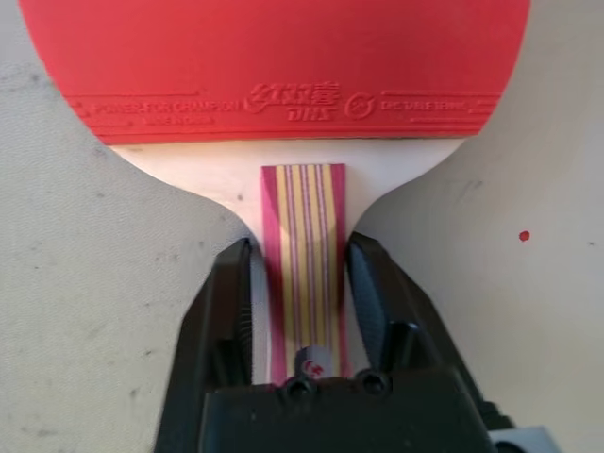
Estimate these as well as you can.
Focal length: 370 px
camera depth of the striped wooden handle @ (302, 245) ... 11cm
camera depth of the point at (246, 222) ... 11cm
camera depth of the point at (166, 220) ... 13cm
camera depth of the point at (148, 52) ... 9cm
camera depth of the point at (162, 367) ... 14cm
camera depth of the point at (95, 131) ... 10cm
